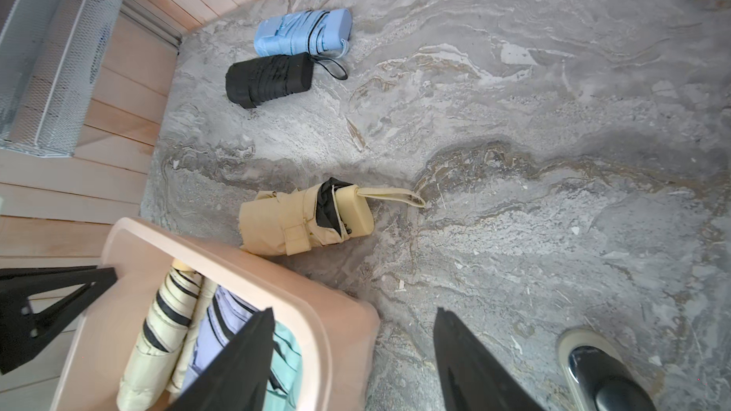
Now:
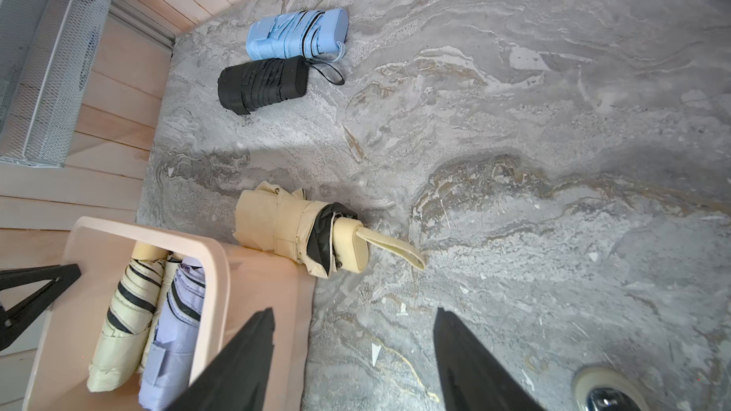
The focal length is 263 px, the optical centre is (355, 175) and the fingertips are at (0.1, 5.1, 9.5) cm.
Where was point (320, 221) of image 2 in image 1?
[322, 196]
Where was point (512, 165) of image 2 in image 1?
[503, 150]
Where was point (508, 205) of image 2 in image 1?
[499, 187]
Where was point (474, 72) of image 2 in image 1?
[469, 67]
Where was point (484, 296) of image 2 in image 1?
[477, 270]
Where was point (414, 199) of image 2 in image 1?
[413, 184]
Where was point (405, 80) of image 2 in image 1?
[404, 75]
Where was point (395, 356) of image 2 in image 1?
[393, 330]
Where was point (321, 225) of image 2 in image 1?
[324, 198]
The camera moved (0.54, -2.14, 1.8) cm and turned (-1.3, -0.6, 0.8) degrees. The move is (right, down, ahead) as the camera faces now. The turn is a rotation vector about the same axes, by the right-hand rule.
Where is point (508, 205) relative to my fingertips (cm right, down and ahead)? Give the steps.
In image 1: (499, 187)
Lens distortion: small
Corrected for the turn = (499, 187) rotated by (1.3, 0.6, -0.8) degrees = (503, 179)
Shift in y = 179 - 205 = -26 px
Pixels from centre = 179 - 175 = 4 px
Depth = (focal length * move down - pixels from centre * move ahead) / shift = (263 * (-2.14) - 4 * 1.8) / (-26) = (-562.82 - 7.2) / (-26) = -570.02 / (-26) = 21.9 cm
Right of the camera = (x - centre x) * depth / focal length = (508 - 355) * 21.9 / 263 = 12.7 cm
Down from the camera = (y - centre y) * depth / focal length = (205 - 175) * 21.9 / 263 = 2.5 cm
From the fingertips = (right, down, depth) - fingertips = (12.7, 2.5, 21.9) - (0.1, 5.1, 9.5) = (12.6, -2.6, 12.4) cm
Between the fingers? no
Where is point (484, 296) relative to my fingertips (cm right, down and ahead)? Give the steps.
In image 1: (477, 270)
Lens distortion: small
Corrected for the turn = (477, 270) rotated by (1.3, 0.6, -0.8) degrees = (481, 262)
Shift in y = 262 - 296 = -34 px
Pixels from centre = 262 - 175 = 87 px
Depth = (focal length * move down - pixels from centre * move ahead) / shift = (263 * (-2.14) - 87 * 1.8) / (-34) = (-562.82 - 156.6) / (-34) = -719.42 / (-34) = 21.2 cm
Right of the camera ≈ 10.4 cm
Down from the camera ≈ 9.2 cm
From the fingertips = (right, down, depth) - fingertips = (10.4, 9.2, 21.2) - (0.1, 5.1, 9.5) = (10.3, 4.1, 11.7) cm
Between the fingers? no
